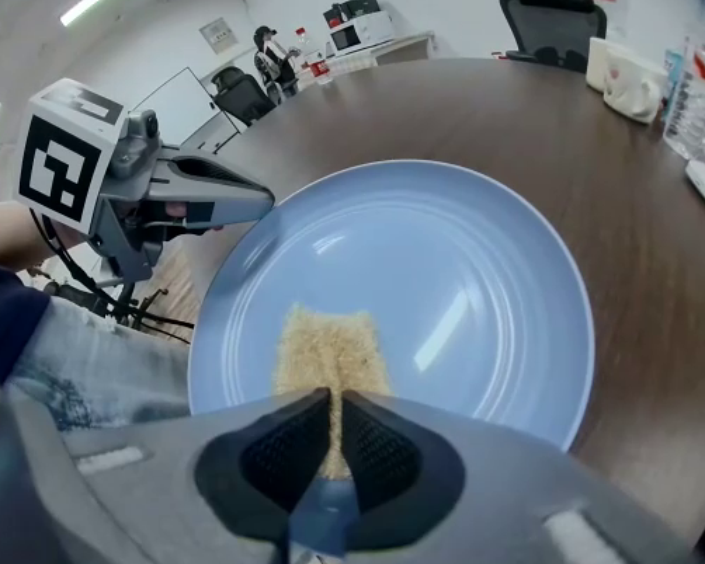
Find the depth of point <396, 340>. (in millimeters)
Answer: 126mm
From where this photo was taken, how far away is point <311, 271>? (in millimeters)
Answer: 172mm
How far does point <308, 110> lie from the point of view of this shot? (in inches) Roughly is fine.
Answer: 19in
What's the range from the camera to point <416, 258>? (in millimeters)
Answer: 147mm
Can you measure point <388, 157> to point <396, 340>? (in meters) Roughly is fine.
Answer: 0.21m
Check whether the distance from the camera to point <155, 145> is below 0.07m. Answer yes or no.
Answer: no
